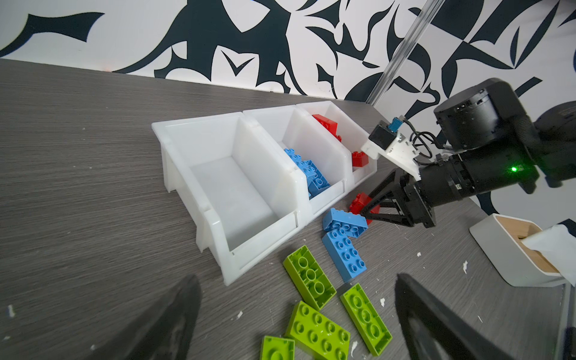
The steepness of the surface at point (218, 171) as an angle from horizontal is 2°.
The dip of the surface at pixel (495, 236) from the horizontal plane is 90°.
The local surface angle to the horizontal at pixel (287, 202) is 88°.
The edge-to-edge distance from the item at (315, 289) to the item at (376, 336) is 1.7 centimetres.
